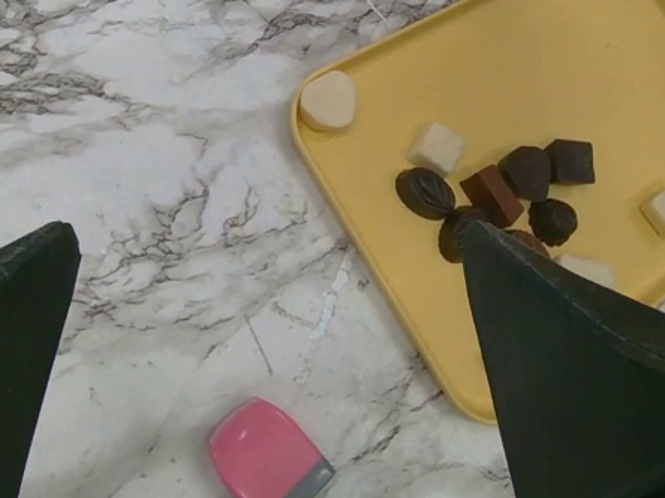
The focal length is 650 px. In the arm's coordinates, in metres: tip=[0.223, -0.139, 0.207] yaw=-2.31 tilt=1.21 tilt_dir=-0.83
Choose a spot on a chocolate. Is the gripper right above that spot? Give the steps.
Chocolate: at (423, 190)
Where the gripper would land: (186, 312)
Gap right in the picture ≈ 0.127 m
Gap up in the picture ≈ 0.067 m
Picture right, in the arm's axes = (cos(yaw), sin(yaw)) = (cos(-2.31), sin(-2.31)) = (-0.674, -0.739)
Picture up, in the arm's axes = (-sin(yaw), cos(yaw)) = (0.739, -0.674)
Move = gap right × picture right + gap up × picture up = 0.127 × (-0.674, -0.739) + 0.067 × (0.739, -0.674) = (-0.036, -0.139) m
Goal = tip + move = (0.223, -0.139) + (-0.036, -0.139) = (0.187, -0.278) m
Distance to move = √((-0.036)² + (-0.139)²) = 0.144 m
Lined up (within 0.02 m)? 0.144 ≥ 0.02, so no
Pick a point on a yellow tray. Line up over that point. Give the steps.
Yellow tray: at (569, 56)
Where the gripper would land: (186, 312)
Gap right in the picture ≈ 0.246 m
Gap up in the picture ≈ 0.171 m
Picture right, in the arm's axes = (cos(yaw), sin(yaw)) = (cos(-2.31), sin(-2.31)) = (-0.674, -0.739)
Picture up, in the arm's axes = (-sin(yaw), cos(yaw)) = (0.739, -0.674)
Move = gap right × picture right + gap up × picture up = 0.246 × (-0.674, -0.739) + 0.171 × (0.739, -0.674) = (-0.039, -0.297) m
Goal = tip + move = (0.223, -0.139) + (-0.039, -0.297) = (0.184, -0.436) m
Distance to move = √((-0.039)² + (-0.297)²) = 0.300 m
Lined up already (within 0.02 m)? 0.300 ≥ 0.02, so no
